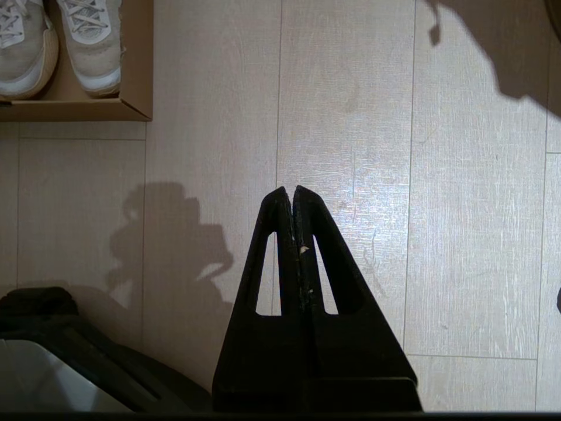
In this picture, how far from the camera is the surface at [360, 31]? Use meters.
0.573 m.
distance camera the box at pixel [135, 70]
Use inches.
19.9 in.
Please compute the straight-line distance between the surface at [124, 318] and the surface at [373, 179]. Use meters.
0.446 m.
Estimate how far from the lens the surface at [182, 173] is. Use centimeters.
57.9 cm.
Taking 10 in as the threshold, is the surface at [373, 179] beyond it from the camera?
Yes.
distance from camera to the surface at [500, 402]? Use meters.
0.595 m.
